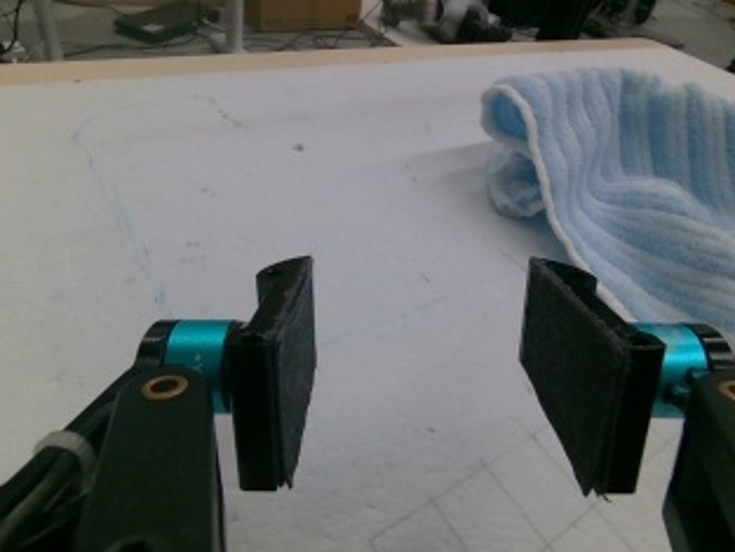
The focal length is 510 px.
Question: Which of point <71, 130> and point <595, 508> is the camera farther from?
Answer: point <71, 130>

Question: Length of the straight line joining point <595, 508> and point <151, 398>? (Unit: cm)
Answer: ~12.6 cm

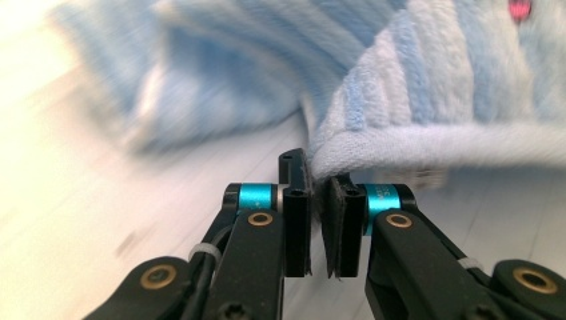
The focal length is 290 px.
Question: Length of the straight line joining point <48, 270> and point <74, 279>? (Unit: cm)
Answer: ~1.2 cm

